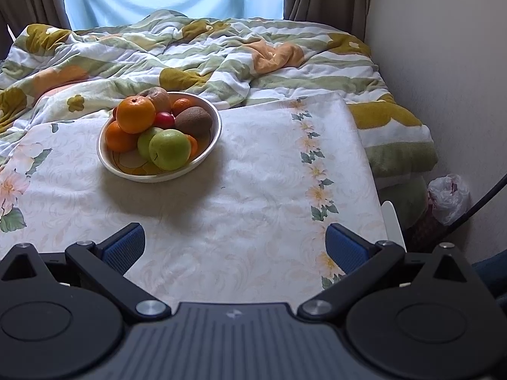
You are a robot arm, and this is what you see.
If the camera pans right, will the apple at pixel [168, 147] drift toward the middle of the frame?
no
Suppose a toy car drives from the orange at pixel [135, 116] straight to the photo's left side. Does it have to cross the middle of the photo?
no
